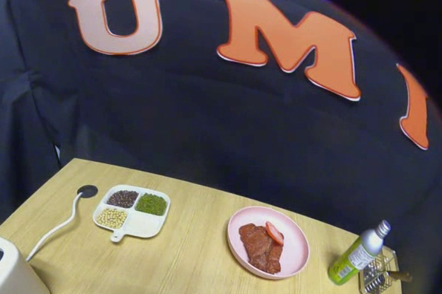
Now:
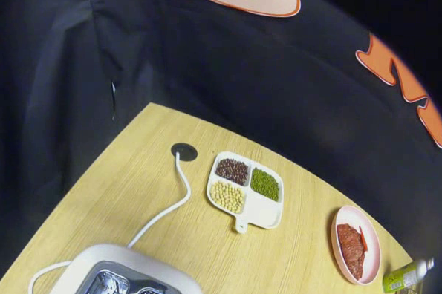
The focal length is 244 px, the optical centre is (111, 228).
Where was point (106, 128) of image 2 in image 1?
hidden
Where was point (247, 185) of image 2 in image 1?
[131, 207]
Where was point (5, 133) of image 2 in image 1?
out of view
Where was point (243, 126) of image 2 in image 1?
[157, 165]
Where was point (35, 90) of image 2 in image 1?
out of view
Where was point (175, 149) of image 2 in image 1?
[80, 190]
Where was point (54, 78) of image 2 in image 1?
[6, 146]
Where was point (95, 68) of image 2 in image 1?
[37, 135]
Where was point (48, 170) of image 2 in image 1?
hidden
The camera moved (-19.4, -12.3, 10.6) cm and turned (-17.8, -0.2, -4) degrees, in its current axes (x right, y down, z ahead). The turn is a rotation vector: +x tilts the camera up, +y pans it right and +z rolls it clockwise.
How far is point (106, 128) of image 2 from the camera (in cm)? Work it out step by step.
In image 1: hidden, so can't triangulate
Depth by eye ≈ 79.4 cm
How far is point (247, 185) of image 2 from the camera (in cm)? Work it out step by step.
In image 1: (131, 207)
Lens distortion: too large to triangulate
Depth by eye ≈ 39.4 cm
